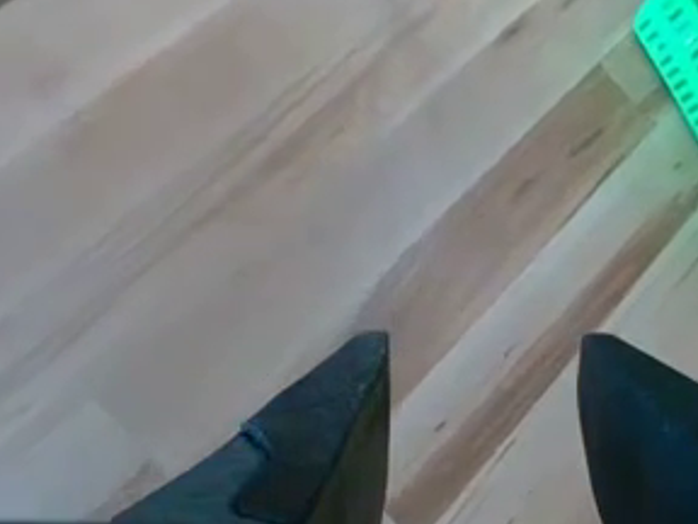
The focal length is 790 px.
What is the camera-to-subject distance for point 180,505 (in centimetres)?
6.3

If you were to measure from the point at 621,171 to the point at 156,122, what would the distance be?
0.222m

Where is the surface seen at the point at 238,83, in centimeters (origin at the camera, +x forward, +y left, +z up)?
(34.9, 4.8, 7.8)

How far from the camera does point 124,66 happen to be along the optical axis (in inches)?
13.38

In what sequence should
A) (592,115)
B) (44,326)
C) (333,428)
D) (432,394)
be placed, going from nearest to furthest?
1. (333,428)
2. (44,326)
3. (432,394)
4. (592,115)

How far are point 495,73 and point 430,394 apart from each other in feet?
0.522

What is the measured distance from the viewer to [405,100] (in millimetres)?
365

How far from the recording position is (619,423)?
87 millimetres

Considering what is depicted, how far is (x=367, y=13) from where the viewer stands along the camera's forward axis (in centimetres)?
37.0

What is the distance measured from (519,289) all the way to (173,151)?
0.164 metres

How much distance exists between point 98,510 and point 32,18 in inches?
7.85

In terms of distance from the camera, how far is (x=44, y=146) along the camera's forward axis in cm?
32.6

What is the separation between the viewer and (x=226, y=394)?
0.320 meters

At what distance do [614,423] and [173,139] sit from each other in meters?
0.279

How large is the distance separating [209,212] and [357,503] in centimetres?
26.5

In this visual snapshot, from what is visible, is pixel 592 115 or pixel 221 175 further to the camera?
pixel 592 115

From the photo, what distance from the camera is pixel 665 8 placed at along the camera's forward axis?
0.364m

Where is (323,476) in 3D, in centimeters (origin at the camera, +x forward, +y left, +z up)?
(6.7, 0.2, -1.8)

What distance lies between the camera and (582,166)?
378mm

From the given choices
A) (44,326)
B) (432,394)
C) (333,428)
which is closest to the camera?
(333,428)

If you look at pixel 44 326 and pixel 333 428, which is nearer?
pixel 333 428

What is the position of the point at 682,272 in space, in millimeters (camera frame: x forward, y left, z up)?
(377, -166, -6)
